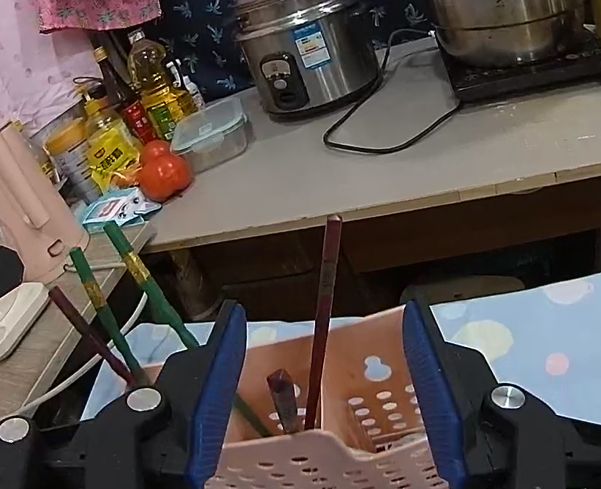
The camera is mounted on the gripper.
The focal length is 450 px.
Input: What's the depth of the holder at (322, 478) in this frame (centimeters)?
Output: I'd estimate 23.2 cm.
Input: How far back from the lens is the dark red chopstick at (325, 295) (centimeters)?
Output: Roughly 22.2 cm from the viewpoint.
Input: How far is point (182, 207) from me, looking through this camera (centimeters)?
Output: That's 73.0 cm.
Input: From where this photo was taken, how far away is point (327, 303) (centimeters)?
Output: Point (327, 303) sits about 22.3 cm away.
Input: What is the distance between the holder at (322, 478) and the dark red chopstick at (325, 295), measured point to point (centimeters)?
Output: Somewhere around 10.8 cm.
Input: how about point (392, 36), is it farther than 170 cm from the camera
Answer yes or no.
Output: no
